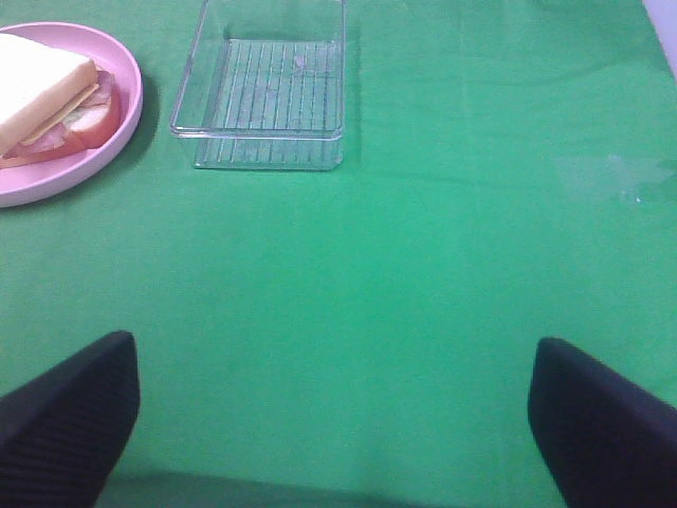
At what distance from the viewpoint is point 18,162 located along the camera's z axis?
1.379ft

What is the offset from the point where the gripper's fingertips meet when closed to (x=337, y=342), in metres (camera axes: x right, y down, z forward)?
(-0.001, 0.039, 0.224)

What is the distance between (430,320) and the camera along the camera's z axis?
0.354 m

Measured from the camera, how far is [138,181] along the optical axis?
421mm

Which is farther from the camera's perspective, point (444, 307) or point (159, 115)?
point (159, 115)

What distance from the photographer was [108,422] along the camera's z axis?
0.343 ft

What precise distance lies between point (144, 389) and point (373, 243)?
0.593 ft

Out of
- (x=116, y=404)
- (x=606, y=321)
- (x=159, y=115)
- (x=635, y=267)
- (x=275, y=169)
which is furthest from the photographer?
(x=159, y=115)

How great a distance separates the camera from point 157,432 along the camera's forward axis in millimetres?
312

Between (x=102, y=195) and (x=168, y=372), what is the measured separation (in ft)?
0.527

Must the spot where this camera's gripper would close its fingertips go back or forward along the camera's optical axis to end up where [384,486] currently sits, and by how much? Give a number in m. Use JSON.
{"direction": "forward", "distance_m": 0.176}

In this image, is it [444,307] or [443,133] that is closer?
[444,307]

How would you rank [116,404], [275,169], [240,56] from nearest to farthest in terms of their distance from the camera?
[116,404]
[275,169]
[240,56]

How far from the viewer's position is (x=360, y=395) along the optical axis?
1.067 ft

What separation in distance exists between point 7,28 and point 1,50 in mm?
49

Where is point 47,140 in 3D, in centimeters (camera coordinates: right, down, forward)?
(-22.8, -7.4, 41.8)

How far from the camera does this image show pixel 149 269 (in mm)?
375

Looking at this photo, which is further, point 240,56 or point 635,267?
point 240,56

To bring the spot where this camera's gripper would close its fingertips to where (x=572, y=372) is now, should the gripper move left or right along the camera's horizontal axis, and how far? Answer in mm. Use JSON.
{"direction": "right", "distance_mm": 45}

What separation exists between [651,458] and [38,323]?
36.4 centimetres

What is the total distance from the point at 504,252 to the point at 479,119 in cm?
14.0

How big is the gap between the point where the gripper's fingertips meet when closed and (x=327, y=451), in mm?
208

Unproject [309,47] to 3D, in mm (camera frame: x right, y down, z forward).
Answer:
(-29, -185, 524)

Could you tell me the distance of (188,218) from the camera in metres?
0.401

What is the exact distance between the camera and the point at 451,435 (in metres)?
0.312

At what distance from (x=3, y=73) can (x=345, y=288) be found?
0.339m

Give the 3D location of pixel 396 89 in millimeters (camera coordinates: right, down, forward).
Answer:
(53, -134, 489)
